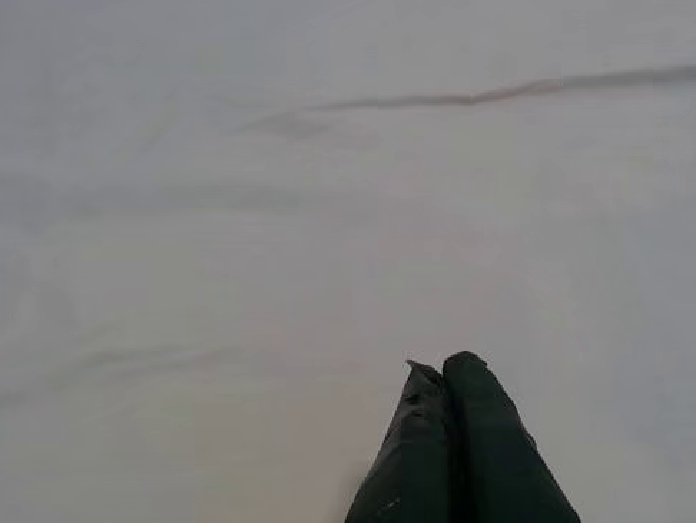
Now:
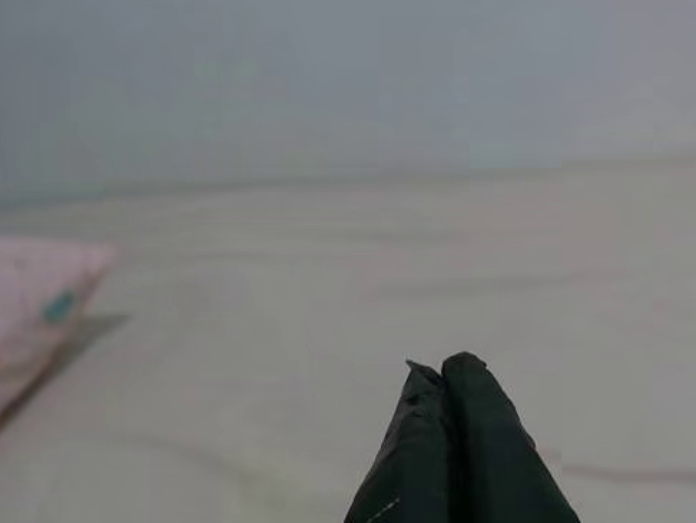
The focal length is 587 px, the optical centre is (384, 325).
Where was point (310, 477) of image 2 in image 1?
[75, 165]
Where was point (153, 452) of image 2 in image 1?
out of view
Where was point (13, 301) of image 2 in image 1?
out of view
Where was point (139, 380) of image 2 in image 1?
out of view
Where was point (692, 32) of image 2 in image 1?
out of view
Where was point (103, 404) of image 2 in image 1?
out of view
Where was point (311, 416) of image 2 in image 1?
[76, 99]
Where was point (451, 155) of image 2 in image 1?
out of view
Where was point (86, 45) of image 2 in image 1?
out of view
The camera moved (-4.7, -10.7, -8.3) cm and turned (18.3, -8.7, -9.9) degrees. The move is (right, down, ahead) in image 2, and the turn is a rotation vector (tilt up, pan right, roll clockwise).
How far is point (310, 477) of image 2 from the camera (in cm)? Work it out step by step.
In image 1: (75, 165)
Lens distortion: small
With the camera's turn undone = (75, 165) rotated by (-18.3, 8.7, 9.9) degrees = (205, 321)
Disparity in y = 321 - 477 = -156 px
Pixels from centre = 321 - 325 = -4 px
Depth = (focal length * move down - pixels from centre * move ahead) / disparity = (587 * (-10.7) - (-4) * (-8.3)) / (-156) = (-6280.9 - 33.2) / (-156) = -6314.1 / (-156) = 40.5 cm
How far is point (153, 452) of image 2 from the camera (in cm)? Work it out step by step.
In image 1: out of view, so can't triangulate
Estimated depth ~ 43.3 cm
